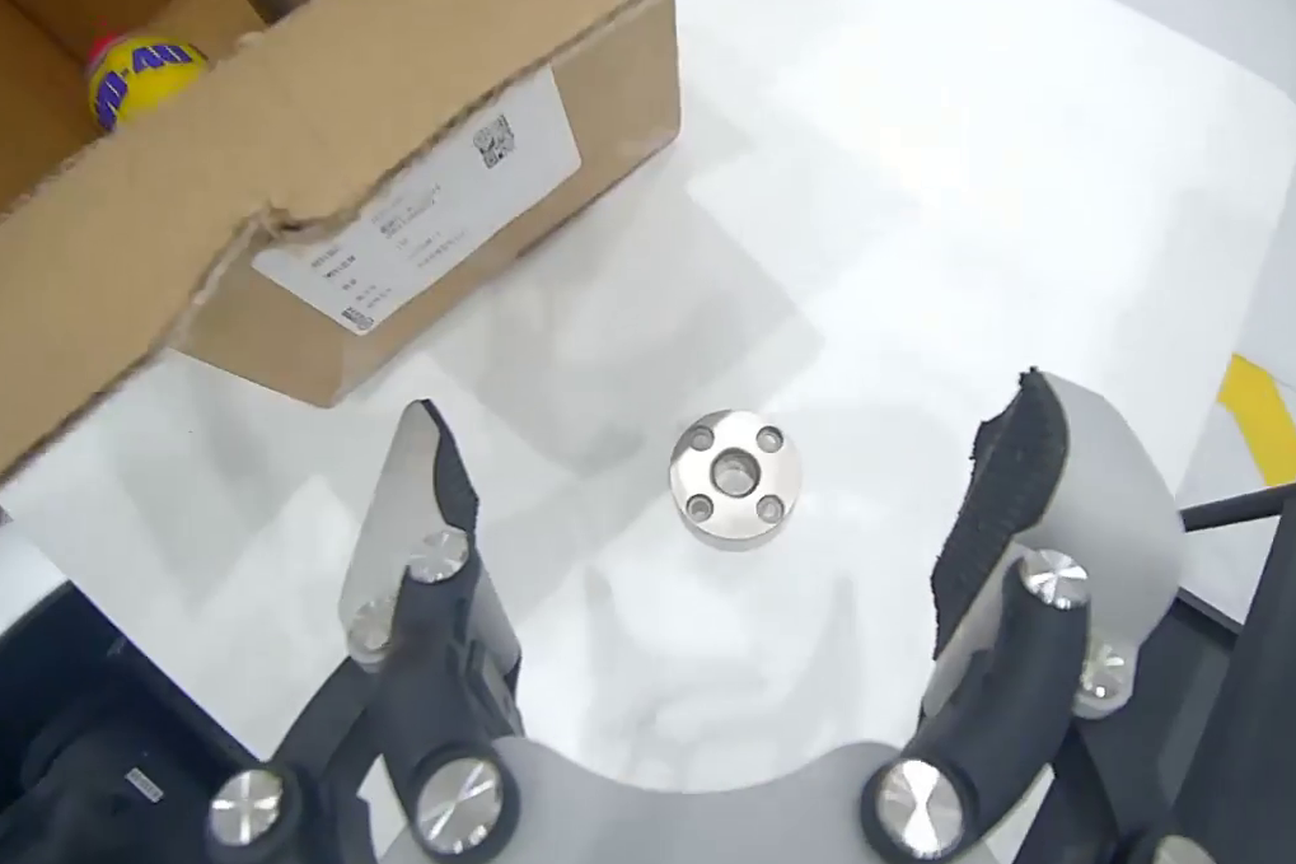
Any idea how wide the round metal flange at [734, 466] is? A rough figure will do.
2 in
